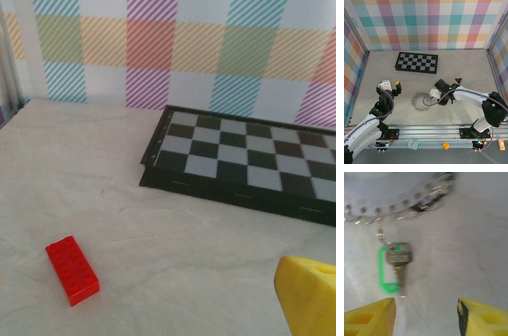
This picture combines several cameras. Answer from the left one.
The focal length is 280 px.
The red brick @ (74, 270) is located 195 millimetres from the end effector's fingertips.
